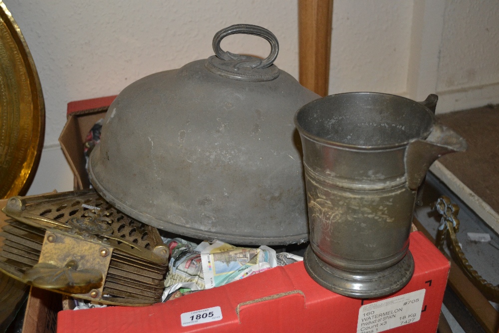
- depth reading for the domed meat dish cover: 74.1 cm
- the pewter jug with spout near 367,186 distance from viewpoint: 64.0 cm
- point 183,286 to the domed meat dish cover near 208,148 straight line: 16.9 cm
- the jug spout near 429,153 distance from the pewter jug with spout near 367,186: 6.6 cm
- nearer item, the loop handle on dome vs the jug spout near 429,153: The jug spout
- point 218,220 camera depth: 75.4 cm
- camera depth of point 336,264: 70.2 cm
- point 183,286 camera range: 78.6 cm
